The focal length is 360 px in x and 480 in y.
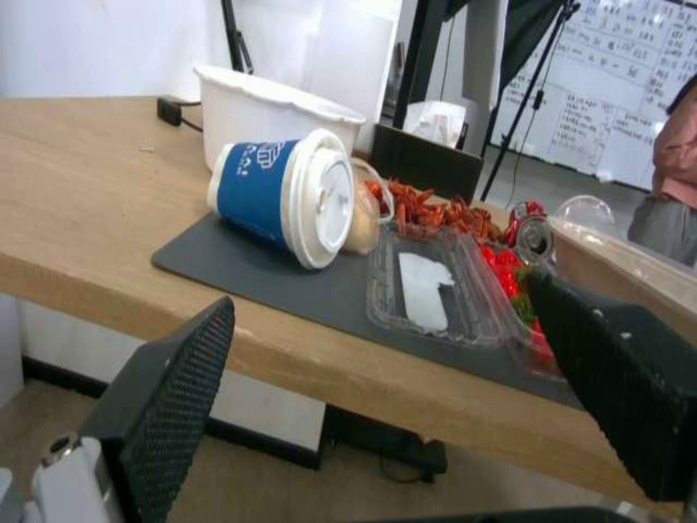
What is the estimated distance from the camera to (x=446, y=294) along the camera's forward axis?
31.5 centimetres

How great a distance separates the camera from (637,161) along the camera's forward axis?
7.918 ft

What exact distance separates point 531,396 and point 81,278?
0.956ft

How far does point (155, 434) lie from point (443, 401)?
0.170 m

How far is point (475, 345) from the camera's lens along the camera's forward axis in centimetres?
24.0

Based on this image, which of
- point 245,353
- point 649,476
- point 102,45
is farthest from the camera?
point 102,45

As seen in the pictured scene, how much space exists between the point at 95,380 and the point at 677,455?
4.207 feet

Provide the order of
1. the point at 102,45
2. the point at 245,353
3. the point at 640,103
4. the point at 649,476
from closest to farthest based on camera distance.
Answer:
the point at 649,476 → the point at 245,353 → the point at 102,45 → the point at 640,103

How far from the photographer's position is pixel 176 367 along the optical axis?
84mm

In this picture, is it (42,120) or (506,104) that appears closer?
(42,120)

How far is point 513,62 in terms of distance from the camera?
4.017 feet

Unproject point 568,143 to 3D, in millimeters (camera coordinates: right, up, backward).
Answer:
(1501, 646, -2404)

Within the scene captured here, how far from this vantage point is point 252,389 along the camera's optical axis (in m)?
1.004

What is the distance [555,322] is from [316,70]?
28.53 inches

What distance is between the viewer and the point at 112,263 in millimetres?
230

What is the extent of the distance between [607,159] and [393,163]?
2.459 metres

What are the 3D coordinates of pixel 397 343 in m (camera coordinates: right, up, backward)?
(0.033, -0.039, -0.245)

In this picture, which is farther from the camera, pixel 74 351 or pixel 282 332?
pixel 74 351

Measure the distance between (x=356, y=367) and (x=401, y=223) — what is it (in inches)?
8.93

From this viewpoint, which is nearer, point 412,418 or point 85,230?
point 412,418

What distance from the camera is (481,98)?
1.294 meters

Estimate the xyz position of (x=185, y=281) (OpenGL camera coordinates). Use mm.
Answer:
(-111, -7, -237)

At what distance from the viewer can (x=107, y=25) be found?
0.760 meters
